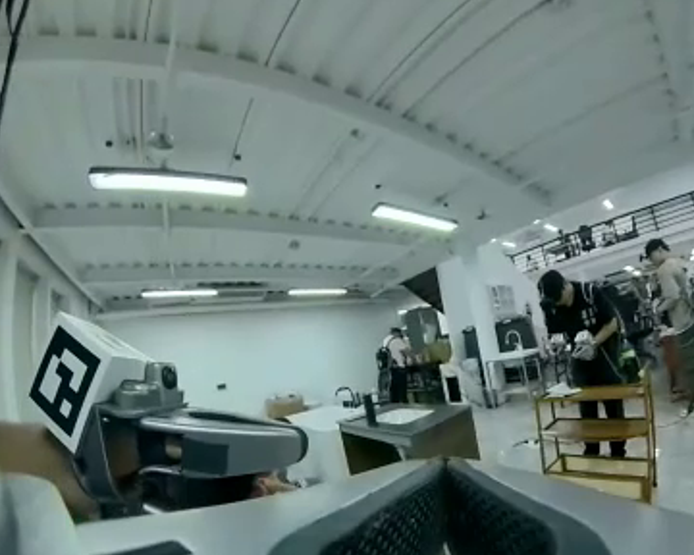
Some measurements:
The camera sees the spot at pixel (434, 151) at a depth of 2.30m.
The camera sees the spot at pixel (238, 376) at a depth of 5.52m.
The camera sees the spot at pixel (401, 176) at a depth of 3.00m.
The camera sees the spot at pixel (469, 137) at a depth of 2.38m.
